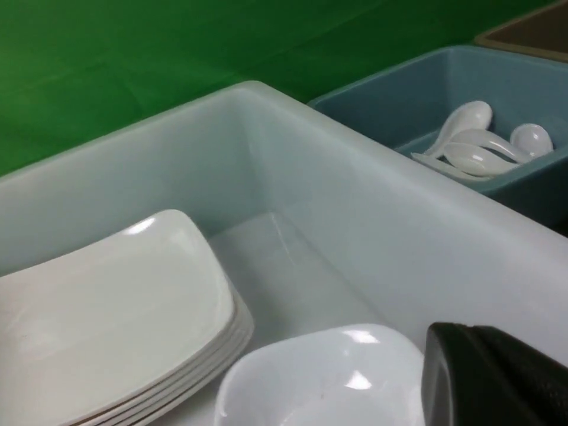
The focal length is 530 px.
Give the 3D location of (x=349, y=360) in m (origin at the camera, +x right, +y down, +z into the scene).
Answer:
(0.040, 0.089, 0.324)

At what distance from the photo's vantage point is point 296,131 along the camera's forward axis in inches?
18.25

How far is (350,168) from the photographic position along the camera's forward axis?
0.389m

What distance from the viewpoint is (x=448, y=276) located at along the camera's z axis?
0.316 metres

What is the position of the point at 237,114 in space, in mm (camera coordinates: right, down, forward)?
(-50, -106, 573)

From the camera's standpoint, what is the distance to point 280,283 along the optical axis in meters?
0.505

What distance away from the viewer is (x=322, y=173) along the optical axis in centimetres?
44.4

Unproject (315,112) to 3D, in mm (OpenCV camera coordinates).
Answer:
(27, -85, 454)

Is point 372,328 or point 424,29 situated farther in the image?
point 424,29

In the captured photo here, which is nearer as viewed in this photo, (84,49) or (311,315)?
(311,315)

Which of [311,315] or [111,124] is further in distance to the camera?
[111,124]

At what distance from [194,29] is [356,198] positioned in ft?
0.960

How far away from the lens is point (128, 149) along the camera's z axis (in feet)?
1.801

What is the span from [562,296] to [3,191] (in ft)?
1.621

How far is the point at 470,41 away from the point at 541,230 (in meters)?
0.518

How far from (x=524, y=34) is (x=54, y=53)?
0.568 meters

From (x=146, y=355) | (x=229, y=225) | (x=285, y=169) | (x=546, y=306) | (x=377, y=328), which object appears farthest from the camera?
(x=229, y=225)

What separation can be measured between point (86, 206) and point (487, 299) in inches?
16.37

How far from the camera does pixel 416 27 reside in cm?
66.8

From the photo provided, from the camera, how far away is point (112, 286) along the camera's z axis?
1.659 ft

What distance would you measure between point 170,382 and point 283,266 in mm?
188

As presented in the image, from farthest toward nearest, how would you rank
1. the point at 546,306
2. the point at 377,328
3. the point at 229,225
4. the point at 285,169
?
the point at 229,225, the point at 285,169, the point at 377,328, the point at 546,306

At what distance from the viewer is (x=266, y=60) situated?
0.613 metres
